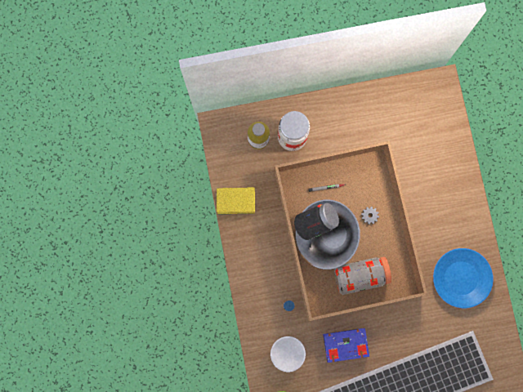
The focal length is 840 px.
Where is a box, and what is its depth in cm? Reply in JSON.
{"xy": [346, 345], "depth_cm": 211.8}
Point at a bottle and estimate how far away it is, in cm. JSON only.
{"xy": [258, 135], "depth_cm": 210.2}
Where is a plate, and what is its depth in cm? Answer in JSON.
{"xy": [462, 278], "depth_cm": 217.0}
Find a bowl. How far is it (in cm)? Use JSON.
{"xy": [288, 354], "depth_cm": 214.2}
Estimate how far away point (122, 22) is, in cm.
311.1
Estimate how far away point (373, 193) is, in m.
2.200
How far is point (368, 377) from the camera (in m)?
2.125
